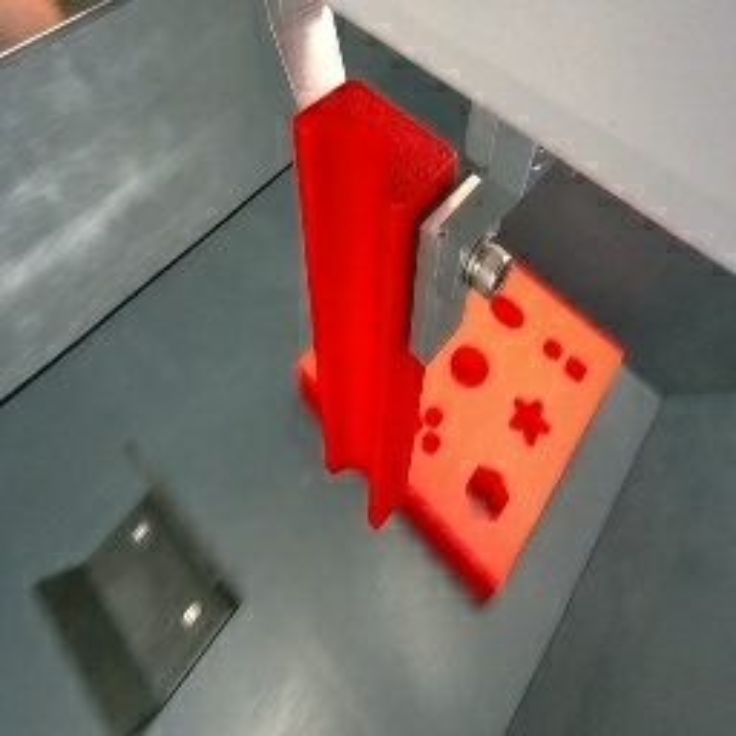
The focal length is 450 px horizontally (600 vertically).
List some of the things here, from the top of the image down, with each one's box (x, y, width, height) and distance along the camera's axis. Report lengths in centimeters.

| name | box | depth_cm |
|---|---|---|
| red board with holes | [402, 267, 222, 334] | 42.3 |
| metal bracket | [37, 489, 202, 247] | 37.5 |

